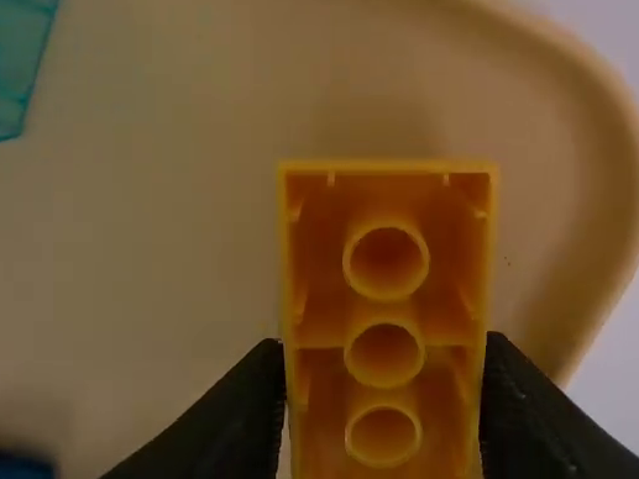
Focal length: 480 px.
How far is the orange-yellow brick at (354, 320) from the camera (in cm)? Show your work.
Physical size ≈ 3.3 cm
Endpoints: (282, 320), (486, 320)
Apparent size = 486 - 282 = 204 px
Depth = focal length * physical size / apparent size = 480 * 3.3 / 204 = 7.8 cm
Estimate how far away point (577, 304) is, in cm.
10.4
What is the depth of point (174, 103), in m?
0.089
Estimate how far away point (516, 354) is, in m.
0.081
